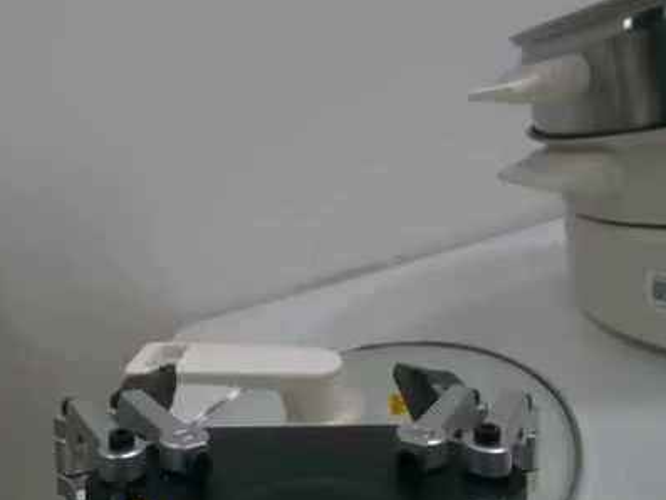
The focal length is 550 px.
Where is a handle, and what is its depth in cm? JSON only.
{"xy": [549, 79], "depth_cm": 31.9}
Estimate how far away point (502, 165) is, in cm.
68.7
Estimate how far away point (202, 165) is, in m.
0.730
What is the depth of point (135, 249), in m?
0.764
